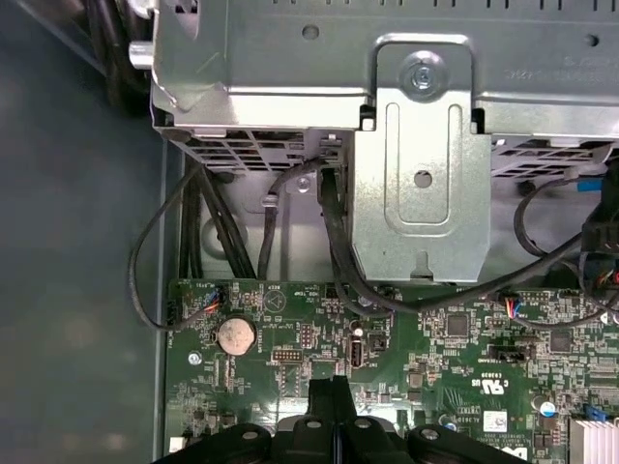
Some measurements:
From where this photo was taken, how far away is pixel (499, 47)? Measure in centimeters. Answer in a sentence.

The camera's distance to pixel (499, 47) comes out to 13.4 cm.

From where this photo was taken, how far away is the coin battery at (236, 335)? Measure in centimeters. Answer in a sentence.

The camera's distance to the coin battery at (236, 335) comes out to 20.8 cm.

From where this photo was taken, how far away is the metal drive cage at (416, 145)? Measure in centimeters. Answer in a sentence.

The camera's distance to the metal drive cage at (416, 145) comes out to 13.4 cm.

